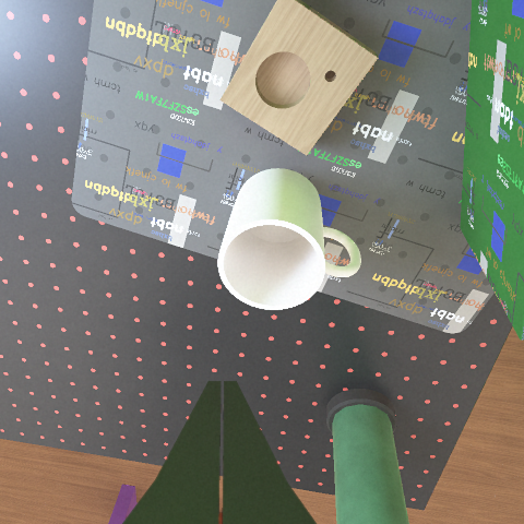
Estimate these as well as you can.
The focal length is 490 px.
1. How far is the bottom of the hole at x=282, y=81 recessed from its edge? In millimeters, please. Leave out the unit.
14
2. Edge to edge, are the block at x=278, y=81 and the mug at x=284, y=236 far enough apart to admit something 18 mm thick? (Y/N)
Y.
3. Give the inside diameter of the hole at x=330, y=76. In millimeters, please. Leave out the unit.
9
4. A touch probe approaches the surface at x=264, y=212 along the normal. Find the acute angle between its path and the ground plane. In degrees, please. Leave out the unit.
0
